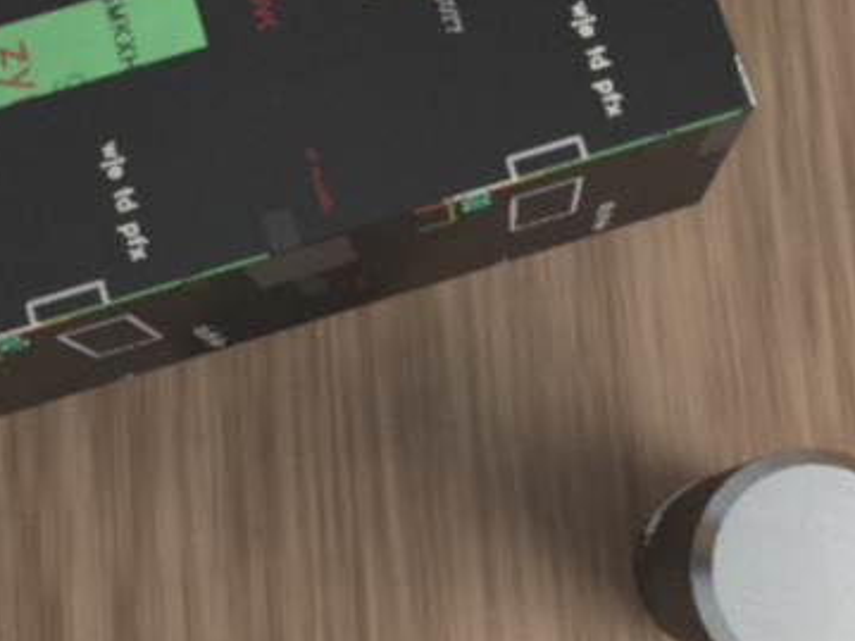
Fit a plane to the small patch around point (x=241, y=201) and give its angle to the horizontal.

0°

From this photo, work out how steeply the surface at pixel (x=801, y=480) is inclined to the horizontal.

1°

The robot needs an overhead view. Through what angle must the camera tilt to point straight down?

10°

